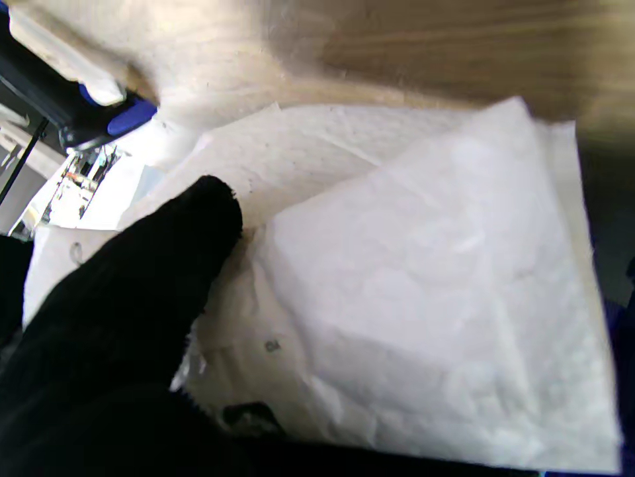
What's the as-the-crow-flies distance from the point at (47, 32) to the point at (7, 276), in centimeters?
about 23.4 cm

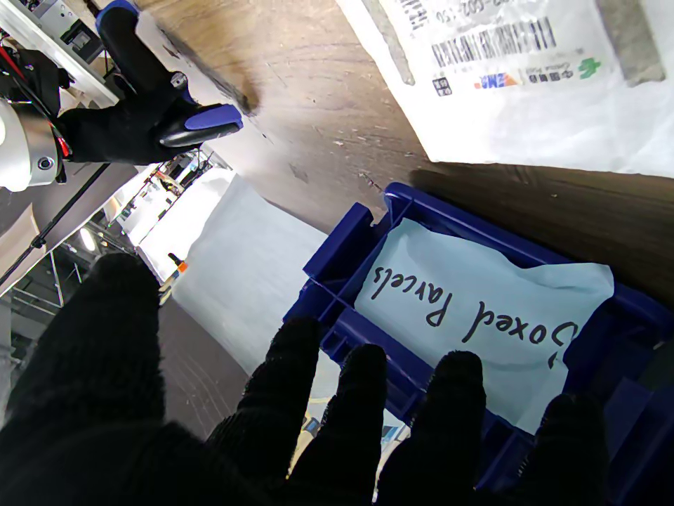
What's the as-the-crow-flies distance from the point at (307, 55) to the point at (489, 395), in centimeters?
about 23.7 cm

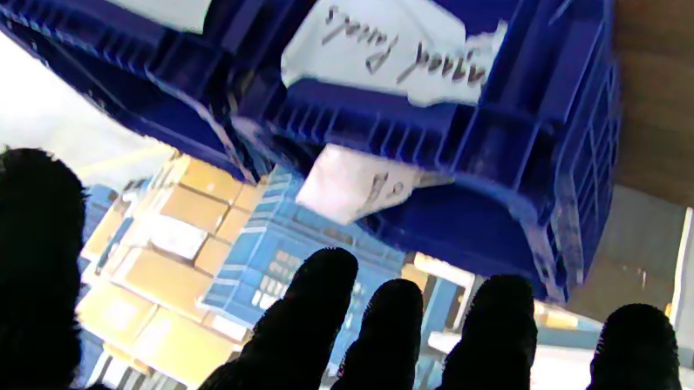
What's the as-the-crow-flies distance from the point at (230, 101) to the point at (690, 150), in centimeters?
about 36.0 cm

